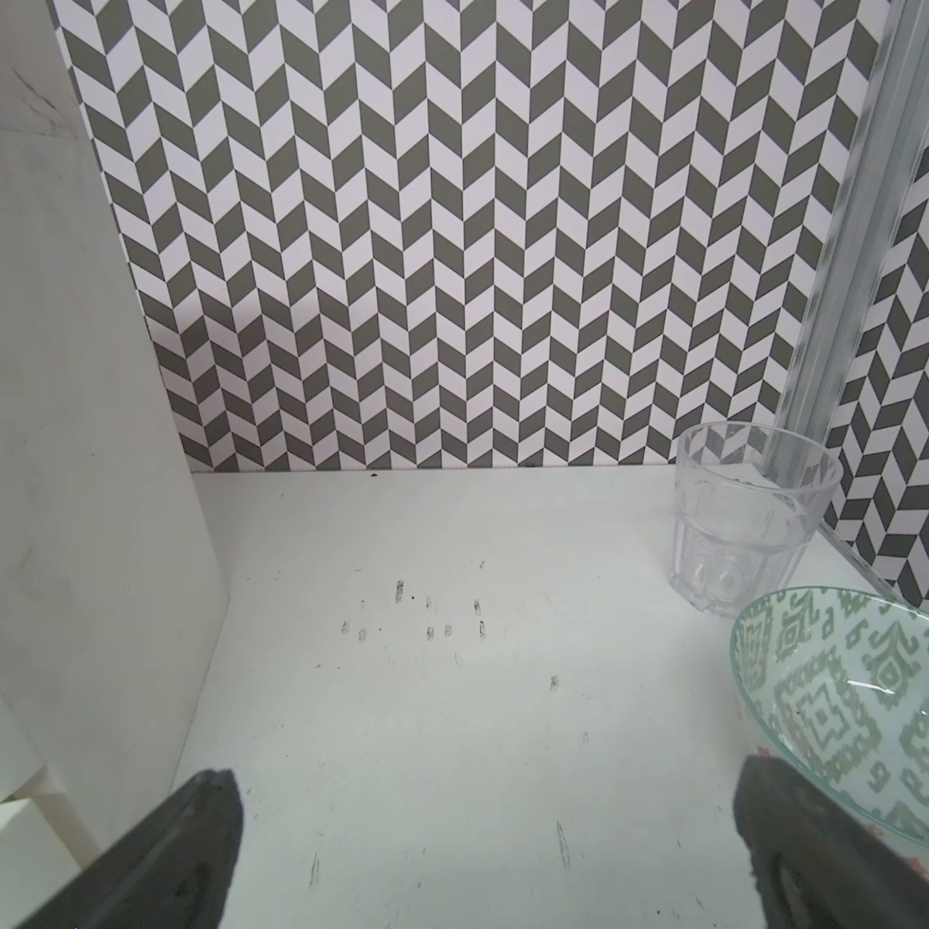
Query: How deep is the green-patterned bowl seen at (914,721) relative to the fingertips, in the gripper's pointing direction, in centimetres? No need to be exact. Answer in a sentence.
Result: Moving straight along its axis, the tool tip reaches the level of the green-patterned bowl seen at (914,721) after 10cm.
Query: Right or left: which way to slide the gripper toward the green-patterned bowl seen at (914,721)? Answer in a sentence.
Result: Relative to the end effector, the green-patterned bowl seen at (914,721) falls on the right.
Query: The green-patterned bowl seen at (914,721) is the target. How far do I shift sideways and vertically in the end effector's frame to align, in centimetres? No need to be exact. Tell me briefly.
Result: The gripper should go 20cm right and 10cm down.
